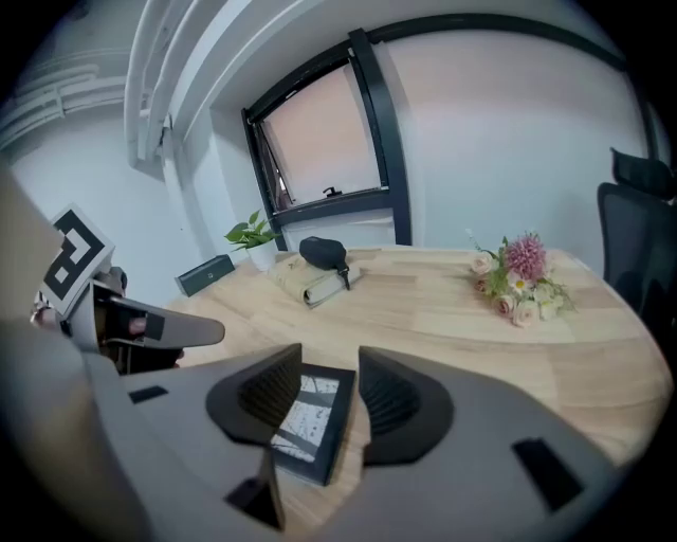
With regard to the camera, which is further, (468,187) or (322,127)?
(322,127)

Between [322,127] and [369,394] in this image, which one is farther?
[322,127]

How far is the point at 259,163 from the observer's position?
3.129 feet

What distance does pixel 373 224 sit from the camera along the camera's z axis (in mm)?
840

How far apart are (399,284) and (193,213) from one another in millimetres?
1710

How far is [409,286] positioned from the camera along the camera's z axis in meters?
0.29

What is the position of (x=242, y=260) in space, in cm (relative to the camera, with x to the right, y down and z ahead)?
(-48.9, -5.2, 79.7)

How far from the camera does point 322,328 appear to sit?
0.801 ft

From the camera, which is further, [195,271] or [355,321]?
[195,271]

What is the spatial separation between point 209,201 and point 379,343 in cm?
145.7

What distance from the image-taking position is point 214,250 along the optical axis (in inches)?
53.27

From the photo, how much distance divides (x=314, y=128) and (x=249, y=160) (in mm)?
501

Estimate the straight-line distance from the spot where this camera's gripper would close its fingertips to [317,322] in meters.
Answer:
0.16

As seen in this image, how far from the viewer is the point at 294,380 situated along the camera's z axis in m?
0.10

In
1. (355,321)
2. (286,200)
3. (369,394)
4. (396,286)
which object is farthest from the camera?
(286,200)

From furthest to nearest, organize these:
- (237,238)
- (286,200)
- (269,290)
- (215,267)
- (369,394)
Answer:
(286,200) → (215,267) → (237,238) → (269,290) → (369,394)

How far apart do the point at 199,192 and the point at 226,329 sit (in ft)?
4.84

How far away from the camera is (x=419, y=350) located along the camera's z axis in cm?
16.7

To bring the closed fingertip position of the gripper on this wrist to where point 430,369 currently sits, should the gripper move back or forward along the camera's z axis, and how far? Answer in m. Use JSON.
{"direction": "back", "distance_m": 0.038}

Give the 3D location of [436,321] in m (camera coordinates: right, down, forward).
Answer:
(0.146, 0.072, 0.198)

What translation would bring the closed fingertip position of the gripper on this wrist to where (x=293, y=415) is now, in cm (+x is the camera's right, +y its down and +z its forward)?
(-3.4, 9.7, 2.3)

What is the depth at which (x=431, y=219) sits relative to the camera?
70.6 centimetres

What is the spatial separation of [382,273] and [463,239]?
2.088 ft

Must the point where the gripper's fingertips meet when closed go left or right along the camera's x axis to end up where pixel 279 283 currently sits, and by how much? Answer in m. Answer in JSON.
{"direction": "left", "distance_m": 0.120}

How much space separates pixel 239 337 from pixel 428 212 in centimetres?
88.0

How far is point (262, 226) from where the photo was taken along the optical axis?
0.53m

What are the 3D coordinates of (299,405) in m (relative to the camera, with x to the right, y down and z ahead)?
(-0.035, 0.144, 0.138)
